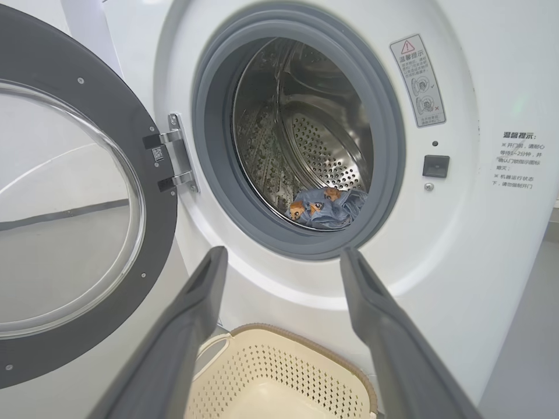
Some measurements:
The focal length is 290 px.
Question: I'm trying to tell which is farther from the camera, the spot at [392, 272] or the grey gasket at [211, 175].
Answer: The grey gasket at [211, 175] is farther.

Question: what is distance between the basket at [281, 372] and the grey gasket at [211, 175]
In centimeters, please.
Answer: About 39.1 centimetres apart.

Question: Which object lies further away from the lens, the spot at [463, 171] or the basket at [281, 372]?
Answer: Farther: the basket at [281, 372]

Question: depth check: the spot at [98, 166] vs the spot at [464, 201], which is farther
Answer: Looks like the spot at [98, 166].

Question: The spot at [496, 142] — depth (centimeters)?
Answer: Around 22.8 centimetres.

